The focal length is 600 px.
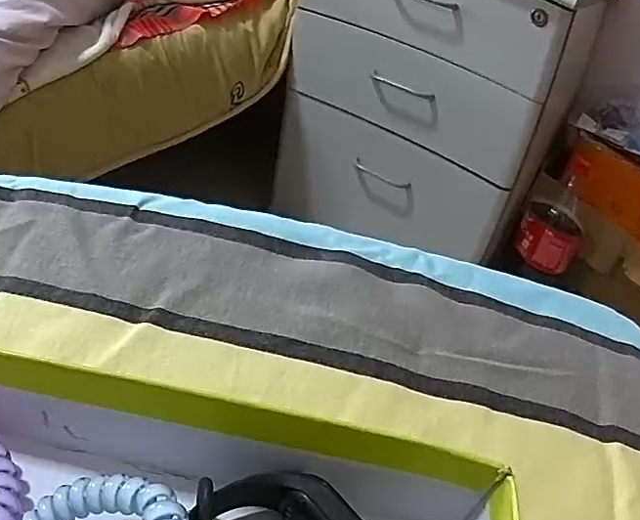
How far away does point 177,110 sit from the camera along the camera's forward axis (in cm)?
79.3

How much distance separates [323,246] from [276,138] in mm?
879

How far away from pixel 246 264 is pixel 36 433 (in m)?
0.103

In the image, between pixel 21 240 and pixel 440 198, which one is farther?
pixel 440 198

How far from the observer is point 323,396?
18.1 cm

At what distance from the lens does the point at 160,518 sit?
114 millimetres

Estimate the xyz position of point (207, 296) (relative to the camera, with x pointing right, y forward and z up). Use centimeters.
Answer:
(-3.8, 20.4, -1.2)

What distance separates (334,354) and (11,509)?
111 millimetres

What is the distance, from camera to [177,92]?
78.0 cm

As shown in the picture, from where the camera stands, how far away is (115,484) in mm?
121

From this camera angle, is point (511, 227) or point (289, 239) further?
point (511, 227)

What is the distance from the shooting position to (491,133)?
795 millimetres

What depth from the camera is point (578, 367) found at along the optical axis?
0.725 feet

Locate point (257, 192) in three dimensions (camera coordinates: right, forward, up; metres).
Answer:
(-0.114, 1.136, 0.129)

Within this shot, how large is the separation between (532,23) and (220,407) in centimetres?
71.8

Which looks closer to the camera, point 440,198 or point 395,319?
point 395,319

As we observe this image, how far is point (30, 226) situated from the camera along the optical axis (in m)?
0.215

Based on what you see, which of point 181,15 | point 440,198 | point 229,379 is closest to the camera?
point 229,379

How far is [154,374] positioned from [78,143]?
1.939 ft

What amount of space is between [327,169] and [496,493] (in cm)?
86.1

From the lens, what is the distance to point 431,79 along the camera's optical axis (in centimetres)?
80.7

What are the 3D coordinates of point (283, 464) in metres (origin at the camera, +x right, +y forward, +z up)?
(-0.008, 0.139, -0.049)

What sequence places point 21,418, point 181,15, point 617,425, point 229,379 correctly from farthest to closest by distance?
point 181,15
point 617,425
point 229,379
point 21,418
